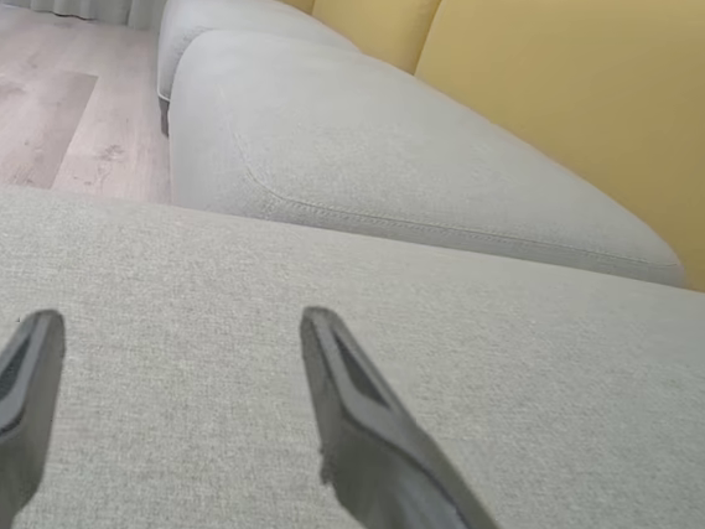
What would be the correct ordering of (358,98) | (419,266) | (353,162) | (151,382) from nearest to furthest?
(151,382) → (419,266) → (353,162) → (358,98)

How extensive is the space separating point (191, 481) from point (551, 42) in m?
1.182

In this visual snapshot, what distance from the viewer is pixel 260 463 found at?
22.4 cm

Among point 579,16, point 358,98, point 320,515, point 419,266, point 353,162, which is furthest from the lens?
point 579,16

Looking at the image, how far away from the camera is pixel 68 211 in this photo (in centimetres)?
37.0

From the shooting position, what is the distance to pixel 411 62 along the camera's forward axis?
175.5 cm

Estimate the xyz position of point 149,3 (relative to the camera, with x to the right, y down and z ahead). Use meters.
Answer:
(-1.093, -1.452, 3.207)

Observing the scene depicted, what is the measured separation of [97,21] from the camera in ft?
10.214

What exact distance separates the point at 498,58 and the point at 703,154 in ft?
1.838

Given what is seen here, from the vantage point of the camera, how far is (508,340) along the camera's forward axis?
0.371 metres

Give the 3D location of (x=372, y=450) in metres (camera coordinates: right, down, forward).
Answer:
(0.002, 0.025, 0.084)

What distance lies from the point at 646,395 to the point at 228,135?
567 millimetres

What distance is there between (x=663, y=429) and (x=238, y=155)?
20.26 inches

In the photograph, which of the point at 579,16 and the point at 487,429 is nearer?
the point at 487,429

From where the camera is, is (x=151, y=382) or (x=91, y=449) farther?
(x=151, y=382)

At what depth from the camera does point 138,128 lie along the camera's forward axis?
5.562 ft

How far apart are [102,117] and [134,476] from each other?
1.731 meters

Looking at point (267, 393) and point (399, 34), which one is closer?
point (267, 393)

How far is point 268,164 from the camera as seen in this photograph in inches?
26.78

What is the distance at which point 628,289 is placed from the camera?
0.551 m

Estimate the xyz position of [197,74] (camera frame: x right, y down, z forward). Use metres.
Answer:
(-0.295, -0.371, 1.158)

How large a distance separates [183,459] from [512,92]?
1210 millimetres

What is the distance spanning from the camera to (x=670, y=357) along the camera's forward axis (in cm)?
42.1
